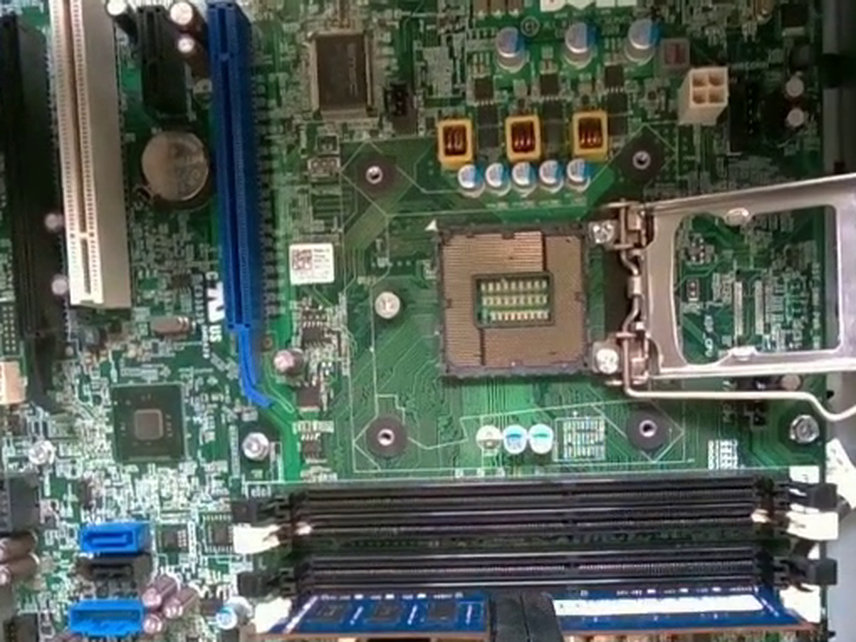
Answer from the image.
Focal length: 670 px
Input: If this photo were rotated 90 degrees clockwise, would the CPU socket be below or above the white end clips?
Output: Above.
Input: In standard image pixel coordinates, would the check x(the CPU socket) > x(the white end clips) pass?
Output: No.
